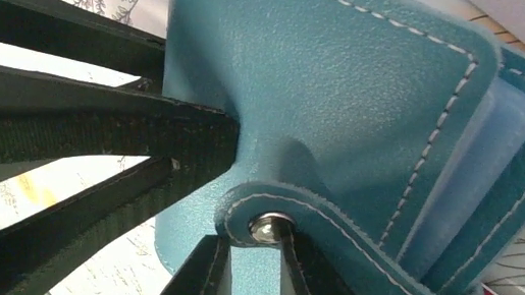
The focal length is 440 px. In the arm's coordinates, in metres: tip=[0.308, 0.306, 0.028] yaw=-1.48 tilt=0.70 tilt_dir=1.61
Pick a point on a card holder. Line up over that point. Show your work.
Card holder: pixel (418, 133)
Where the gripper would land: (262, 256)
Gap right in the picture ≈ 0.027 m
Gap up in the picture ≈ 0.037 m
Picture right, in the arm's axes = (cos(yaw), sin(yaw)) = (cos(-1.48), sin(-1.48)) = (0.091, -0.996)
Picture up, in the arm's axes = (-sin(yaw), cos(yaw)) = (0.996, 0.091)
Move = gap right * picture right + gap up * picture up = 0.027 * (0.091, -0.996) + 0.037 * (0.996, 0.091) = (0.039, -0.024) m
Goal = tip + move = (0.308, 0.306) + (0.039, -0.024) = (0.347, 0.282) m
Length of the move = sqrt(0.039^2 + (-0.024)^2) = 0.046 m
Lined up to begin with (within 0.02 m)? 0.046 >= 0.02, so no
